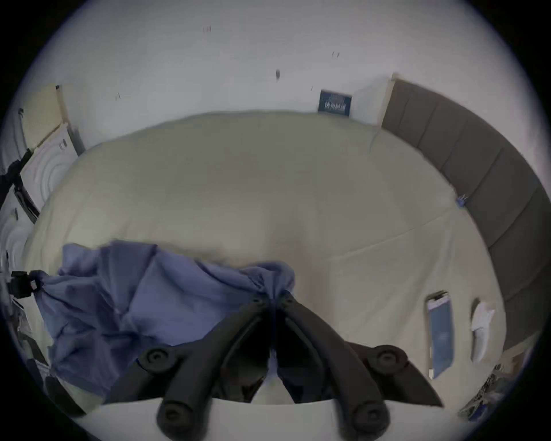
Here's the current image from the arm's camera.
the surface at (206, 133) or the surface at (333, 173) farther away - The surface at (206, 133)
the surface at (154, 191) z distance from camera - 280 millimetres
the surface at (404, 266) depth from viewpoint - 197 millimetres
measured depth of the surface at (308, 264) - 205 millimetres
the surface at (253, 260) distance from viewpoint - 206 millimetres
